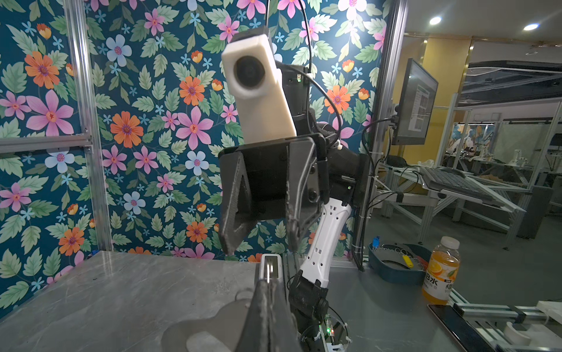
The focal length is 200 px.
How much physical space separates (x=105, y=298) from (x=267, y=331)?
0.730 metres

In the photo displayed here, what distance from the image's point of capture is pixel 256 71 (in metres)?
0.146

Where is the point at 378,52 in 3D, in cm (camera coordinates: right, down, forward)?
(35.5, -38.2, 63.9)

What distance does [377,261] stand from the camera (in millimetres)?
721

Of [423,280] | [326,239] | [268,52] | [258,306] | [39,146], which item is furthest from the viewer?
[423,280]

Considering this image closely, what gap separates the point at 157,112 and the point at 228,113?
25.2 centimetres

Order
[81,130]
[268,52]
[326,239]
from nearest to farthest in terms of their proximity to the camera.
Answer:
[268,52] → [326,239] → [81,130]

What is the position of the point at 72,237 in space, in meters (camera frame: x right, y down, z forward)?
(-0.681, 0.190, 0.676)

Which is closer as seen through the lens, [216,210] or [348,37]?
[348,37]

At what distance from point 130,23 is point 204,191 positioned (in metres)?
0.569

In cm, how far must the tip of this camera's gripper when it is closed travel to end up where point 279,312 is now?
2.5

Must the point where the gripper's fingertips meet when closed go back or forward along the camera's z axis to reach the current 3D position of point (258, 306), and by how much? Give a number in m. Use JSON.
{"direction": "back", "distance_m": 0.023}

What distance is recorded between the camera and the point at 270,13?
620 millimetres

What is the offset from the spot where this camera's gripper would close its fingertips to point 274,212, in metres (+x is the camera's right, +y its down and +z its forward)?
(0.005, -0.021, 0.088)

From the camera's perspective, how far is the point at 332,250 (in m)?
0.471

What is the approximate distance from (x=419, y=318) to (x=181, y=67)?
1030mm

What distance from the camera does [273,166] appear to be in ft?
0.591

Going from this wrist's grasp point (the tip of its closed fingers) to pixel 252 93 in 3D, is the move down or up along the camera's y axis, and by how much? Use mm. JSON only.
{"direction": "up", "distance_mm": 114}

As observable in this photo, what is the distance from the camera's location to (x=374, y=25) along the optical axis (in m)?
0.620

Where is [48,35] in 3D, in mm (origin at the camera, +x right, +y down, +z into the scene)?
(-637, -387, 564)

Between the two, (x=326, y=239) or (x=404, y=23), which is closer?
(x=326, y=239)

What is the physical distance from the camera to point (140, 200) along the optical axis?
774mm

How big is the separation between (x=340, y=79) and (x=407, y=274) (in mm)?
654

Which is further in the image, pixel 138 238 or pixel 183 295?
pixel 138 238

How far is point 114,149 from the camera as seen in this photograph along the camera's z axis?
0.730 meters

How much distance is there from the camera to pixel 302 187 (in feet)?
0.457

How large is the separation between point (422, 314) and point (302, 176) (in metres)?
0.710
